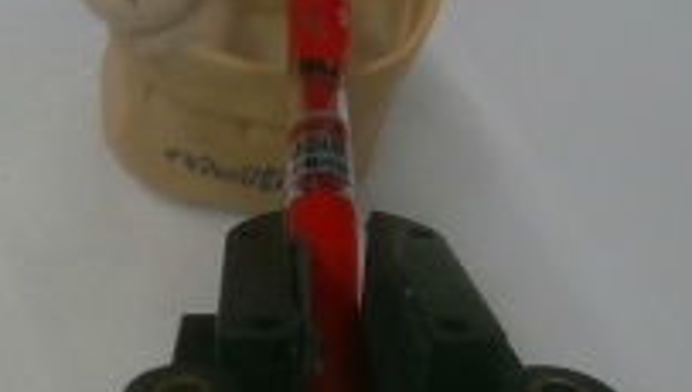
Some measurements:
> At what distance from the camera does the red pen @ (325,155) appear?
4.3 in
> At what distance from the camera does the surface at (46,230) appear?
8.3 in
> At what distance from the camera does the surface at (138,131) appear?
7.4 in
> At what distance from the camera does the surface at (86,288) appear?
8.2 in
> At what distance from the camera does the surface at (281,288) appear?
3.4 in
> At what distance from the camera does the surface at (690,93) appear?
10.8 in
